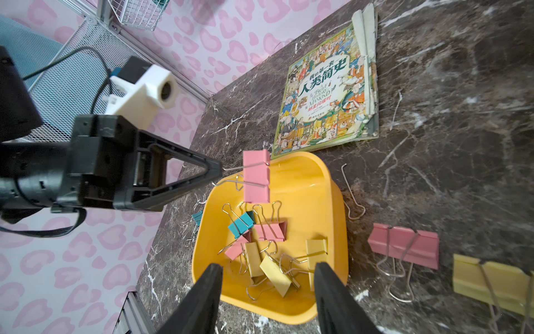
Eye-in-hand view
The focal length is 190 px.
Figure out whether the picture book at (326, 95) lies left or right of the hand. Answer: From what I can see, right.
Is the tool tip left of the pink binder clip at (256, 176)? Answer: No
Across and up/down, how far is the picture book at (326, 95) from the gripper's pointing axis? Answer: You'd move 10.3 centimeters to the right and 4.8 centimeters up.
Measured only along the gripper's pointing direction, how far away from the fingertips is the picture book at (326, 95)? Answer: I'd say 27.4 centimeters.
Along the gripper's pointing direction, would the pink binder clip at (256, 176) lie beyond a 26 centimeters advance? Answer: No
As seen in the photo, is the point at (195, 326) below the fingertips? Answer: Yes.
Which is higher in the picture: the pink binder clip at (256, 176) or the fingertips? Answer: In the picture, the pink binder clip at (256, 176) appears higher than the fingertips.
